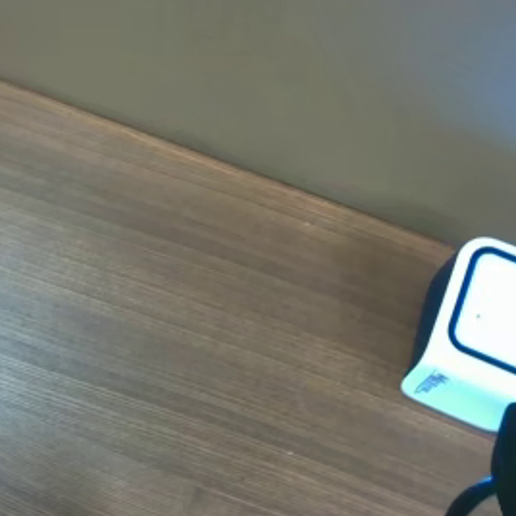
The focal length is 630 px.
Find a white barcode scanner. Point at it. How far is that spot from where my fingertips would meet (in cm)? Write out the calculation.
Where the fingertips would meet: pixel (177, 439), depth ≈ 9.5 cm
White barcode scanner: pixel (497, 305), depth ≈ 46.4 cm
Forward = object depth - fingertip depth = 46.4 - 9.5 = 36.9 cm
Right of the fingertips ≈ 23.6 cm
Down from the fingertips ≈ 3.1 cm
Straight-line distance = √(forward² + right² + down²) = √(36.9² + 23.6² + 3.1²) = 43.9 cm
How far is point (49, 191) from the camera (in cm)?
56.8
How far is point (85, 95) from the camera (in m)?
0.608
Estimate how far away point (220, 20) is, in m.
0.482
